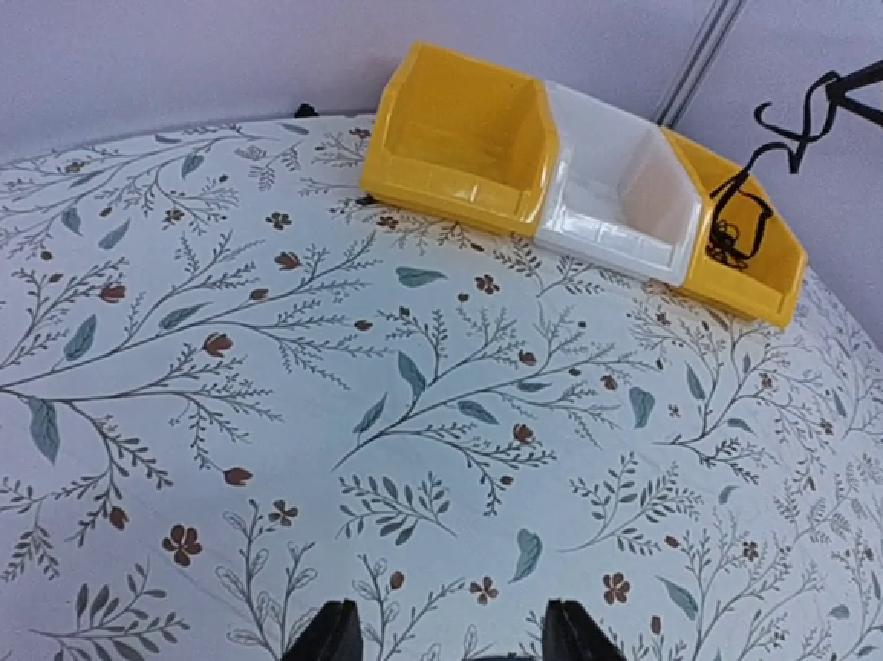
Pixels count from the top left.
Find how much the white bin at pixel (x=620, y=202) is above or below the end effector axis, per the wrist camera. Measure in m. Digits only. Use signs: + is down.
Answer:
-0.023
In the gripper's frame, where vertically is the yellow bin at pixel (x=464, y=141) compared with the gripper's line of pointing in m? Digits only. Count down as positive.
Answer:
-0.075
Operator check: the white bin at pixel (x=620, y=202) left or right of TCP?
Answer:
right
